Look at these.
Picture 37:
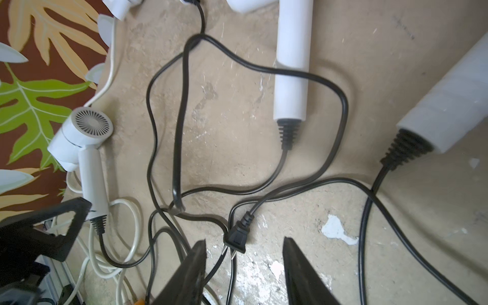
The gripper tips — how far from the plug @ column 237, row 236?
108 mm

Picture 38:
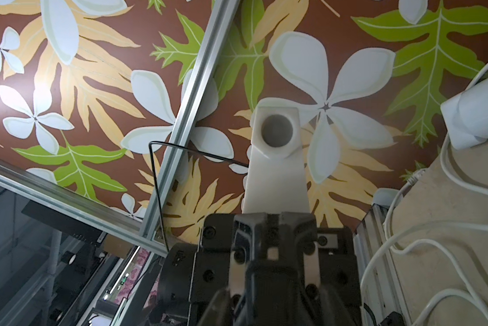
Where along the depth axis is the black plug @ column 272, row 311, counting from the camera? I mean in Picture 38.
95 mm

